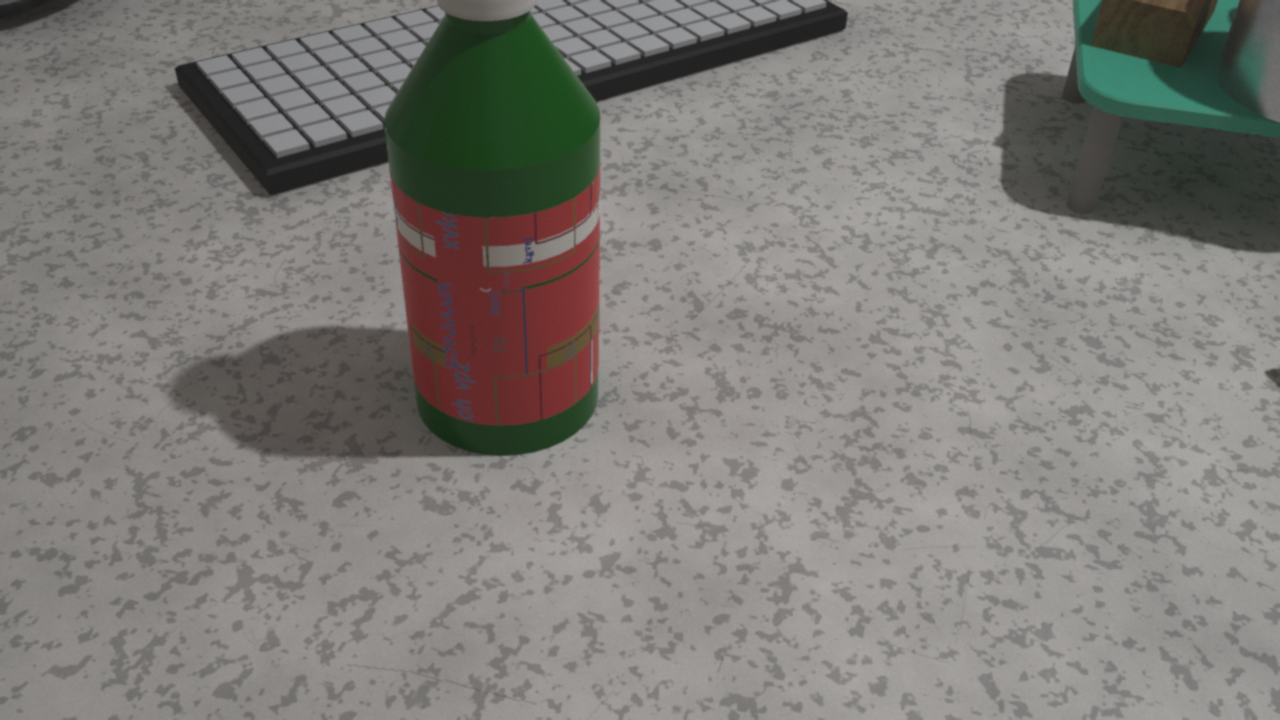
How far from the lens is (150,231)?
1.818ft

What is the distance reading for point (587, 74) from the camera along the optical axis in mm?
656

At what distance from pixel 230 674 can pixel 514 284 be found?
0.483 feet

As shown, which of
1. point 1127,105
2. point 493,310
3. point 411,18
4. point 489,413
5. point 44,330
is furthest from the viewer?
point 411,18

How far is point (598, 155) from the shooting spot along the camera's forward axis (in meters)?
0.403

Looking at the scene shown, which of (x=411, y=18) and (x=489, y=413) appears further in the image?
(x=411, y=18)

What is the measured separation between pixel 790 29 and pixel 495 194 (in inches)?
15.17

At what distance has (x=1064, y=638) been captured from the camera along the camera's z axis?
39.0 cm

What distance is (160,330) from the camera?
49.9 cm

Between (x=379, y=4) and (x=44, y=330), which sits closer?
(x=44, y=330)

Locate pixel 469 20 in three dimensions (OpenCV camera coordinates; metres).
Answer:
(-0.051, -0.101, 0.367)

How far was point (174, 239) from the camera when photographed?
55.0cm

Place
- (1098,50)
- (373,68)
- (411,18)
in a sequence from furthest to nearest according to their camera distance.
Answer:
(411,18), (373,68), (1098,50)

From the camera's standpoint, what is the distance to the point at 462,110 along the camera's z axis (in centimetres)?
37.2

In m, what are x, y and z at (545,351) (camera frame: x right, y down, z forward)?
(-0.032, -0.003, 0.423)

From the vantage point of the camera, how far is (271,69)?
2.113ft

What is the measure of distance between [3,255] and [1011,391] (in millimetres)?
428

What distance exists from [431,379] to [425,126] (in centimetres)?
9.9

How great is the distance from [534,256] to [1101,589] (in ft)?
0.705

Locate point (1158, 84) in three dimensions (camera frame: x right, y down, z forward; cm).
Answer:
(23.2, -12.3, 55.4)

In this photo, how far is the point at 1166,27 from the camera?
56.2 cm

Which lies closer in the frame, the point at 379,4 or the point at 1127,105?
the point at 1127,105

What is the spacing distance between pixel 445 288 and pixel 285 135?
230mm
